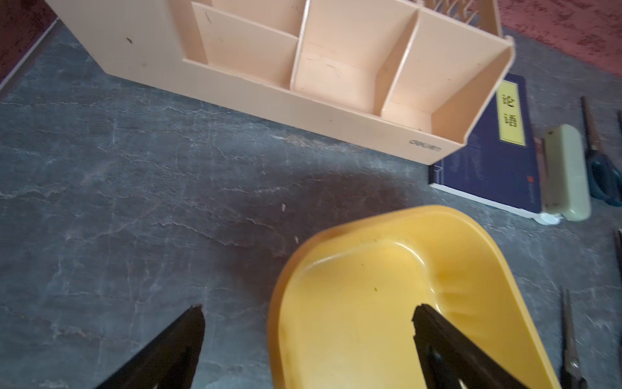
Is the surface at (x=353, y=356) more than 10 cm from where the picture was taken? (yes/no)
yes

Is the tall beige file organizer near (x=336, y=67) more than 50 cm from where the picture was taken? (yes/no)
no

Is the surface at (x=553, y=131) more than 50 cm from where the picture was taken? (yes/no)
no

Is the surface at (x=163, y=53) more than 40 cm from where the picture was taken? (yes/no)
no

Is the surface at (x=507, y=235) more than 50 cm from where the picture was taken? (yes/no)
no

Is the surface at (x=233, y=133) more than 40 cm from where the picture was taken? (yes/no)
no

